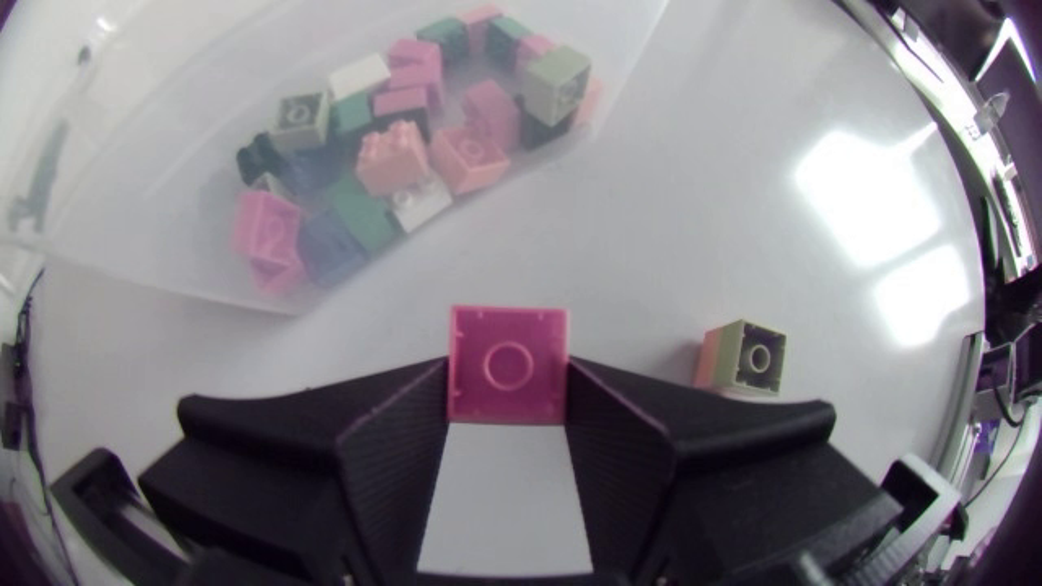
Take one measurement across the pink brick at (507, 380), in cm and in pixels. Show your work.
Real size ≈ 3.1 cm
Opposite edges: (506, 424), (509, 308)
Size in the image = sqrt((509 - 506)^2 + (424 - 308)^2) = 116 px
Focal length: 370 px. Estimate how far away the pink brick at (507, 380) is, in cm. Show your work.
Depth = focal length * real size / size in the image = 370 * 3.1 / 116 = 9.9 cm
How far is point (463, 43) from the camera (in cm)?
9.6
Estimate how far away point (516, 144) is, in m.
0.183
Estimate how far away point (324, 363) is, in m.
0.180
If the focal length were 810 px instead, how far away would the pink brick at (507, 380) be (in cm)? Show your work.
Depth = focal length * real size / size in the image = 810 * 3.1 / 116 = 21.6 cm
